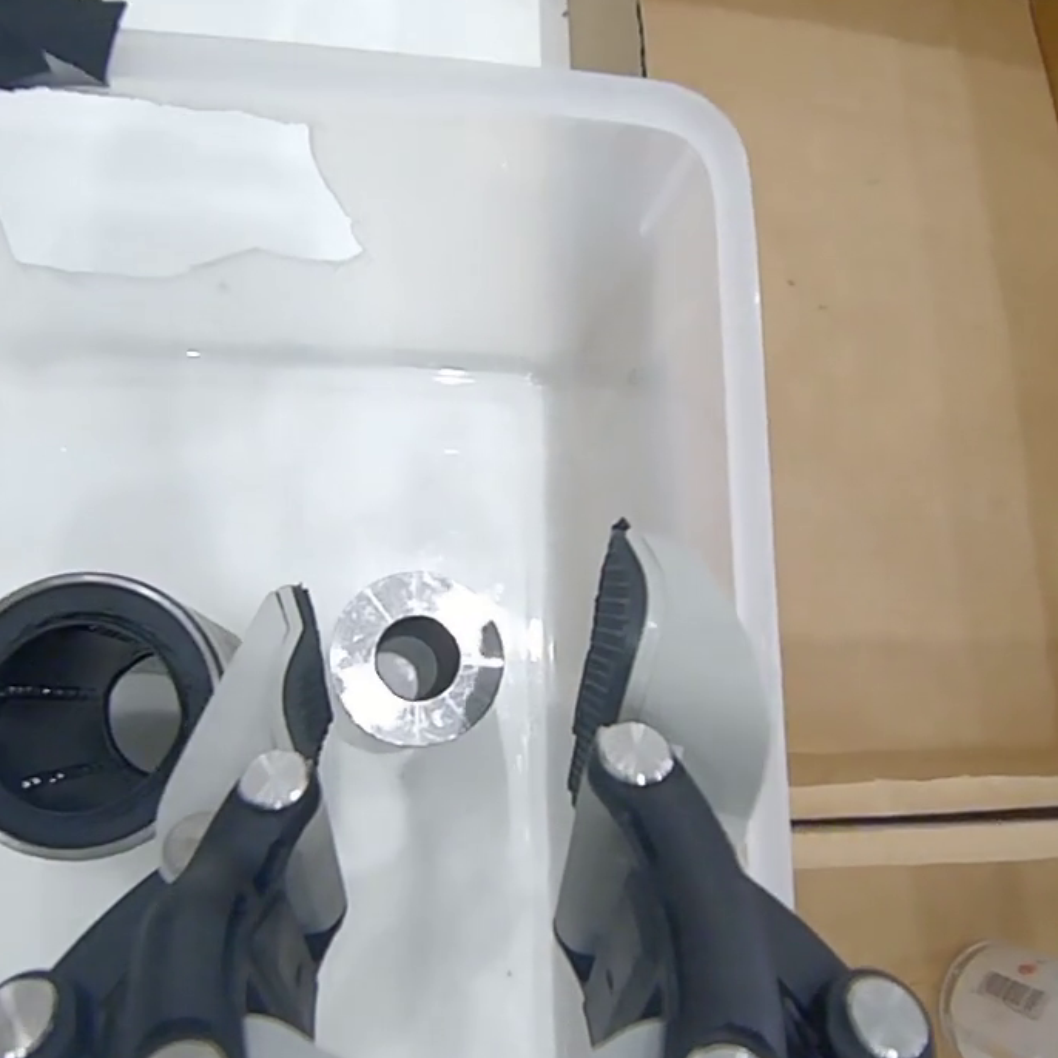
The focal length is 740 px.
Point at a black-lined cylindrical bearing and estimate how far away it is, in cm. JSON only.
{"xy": [62, 714], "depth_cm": 15.6}
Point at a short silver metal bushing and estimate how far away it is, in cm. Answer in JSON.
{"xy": [421, 657], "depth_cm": 16.7}
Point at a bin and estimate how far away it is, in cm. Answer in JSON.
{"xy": [454, 88], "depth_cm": 13.2}
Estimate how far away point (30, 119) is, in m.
0.132
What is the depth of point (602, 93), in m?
0.134
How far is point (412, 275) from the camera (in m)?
0.184
